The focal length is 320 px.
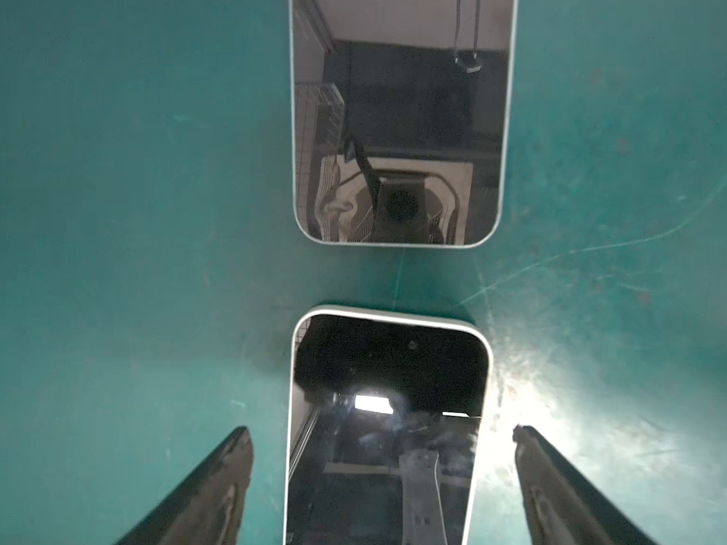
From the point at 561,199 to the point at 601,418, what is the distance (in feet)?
0.264

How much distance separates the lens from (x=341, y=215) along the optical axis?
0.117 meters

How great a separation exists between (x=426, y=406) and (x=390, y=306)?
3.7cm

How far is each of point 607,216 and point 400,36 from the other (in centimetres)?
9.2

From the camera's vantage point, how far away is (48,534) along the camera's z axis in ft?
0.514

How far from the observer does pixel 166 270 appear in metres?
0.131

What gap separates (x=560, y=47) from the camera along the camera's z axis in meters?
0.102

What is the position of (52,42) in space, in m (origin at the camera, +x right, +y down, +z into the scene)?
(-0.115, -0.080, 0.123)

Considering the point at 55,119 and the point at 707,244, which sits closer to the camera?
the point at 707,244

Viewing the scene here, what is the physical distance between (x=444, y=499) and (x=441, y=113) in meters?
0.136

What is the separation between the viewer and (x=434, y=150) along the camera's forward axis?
0.355 ft

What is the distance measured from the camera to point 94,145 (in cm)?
12.7

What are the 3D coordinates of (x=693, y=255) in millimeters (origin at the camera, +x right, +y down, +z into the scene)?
(117, -6, 106)

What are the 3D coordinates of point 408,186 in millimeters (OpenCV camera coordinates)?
(16, -28, 111)

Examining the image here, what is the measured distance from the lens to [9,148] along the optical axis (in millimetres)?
131

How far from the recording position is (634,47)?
99 millimetres

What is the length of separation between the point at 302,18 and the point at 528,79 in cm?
7.9

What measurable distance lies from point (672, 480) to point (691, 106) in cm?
13.0

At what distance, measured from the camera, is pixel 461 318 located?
120 millimetres

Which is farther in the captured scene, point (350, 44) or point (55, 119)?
point (55, 119)
